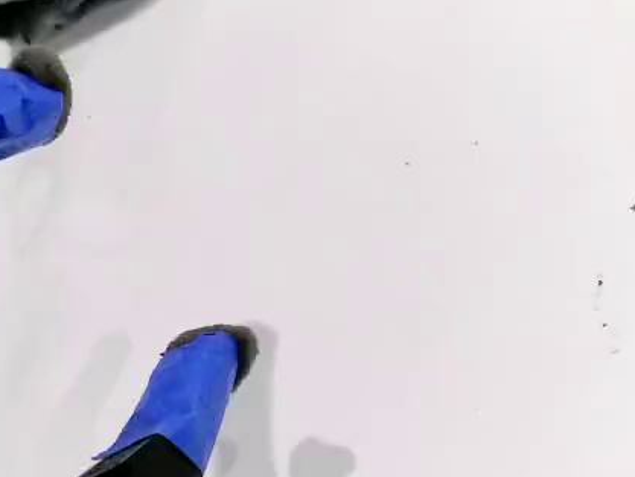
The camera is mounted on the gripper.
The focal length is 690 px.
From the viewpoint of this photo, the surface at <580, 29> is 152 mm away.
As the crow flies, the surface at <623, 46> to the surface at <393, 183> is 54 mm.
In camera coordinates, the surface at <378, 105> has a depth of 165 mm.
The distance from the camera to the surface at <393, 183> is 158 mm.
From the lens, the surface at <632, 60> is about 146 mm away.
